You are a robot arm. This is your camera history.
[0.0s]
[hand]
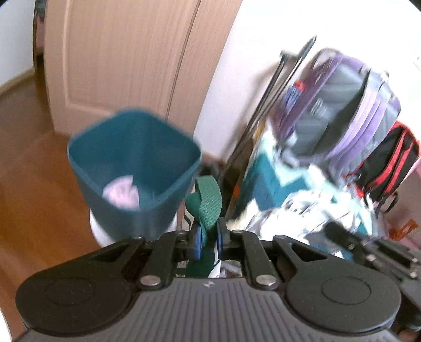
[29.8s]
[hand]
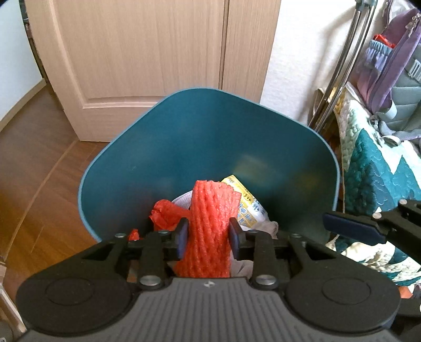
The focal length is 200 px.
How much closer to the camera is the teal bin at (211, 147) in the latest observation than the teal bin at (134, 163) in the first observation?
20.0 cm
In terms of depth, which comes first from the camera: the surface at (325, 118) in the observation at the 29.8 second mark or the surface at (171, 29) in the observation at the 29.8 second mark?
the surface at (171, 29) in the observation at the 29.8 second mark
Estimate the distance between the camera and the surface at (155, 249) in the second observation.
8.5 cm
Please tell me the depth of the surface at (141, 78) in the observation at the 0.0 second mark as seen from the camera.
64.0 cm
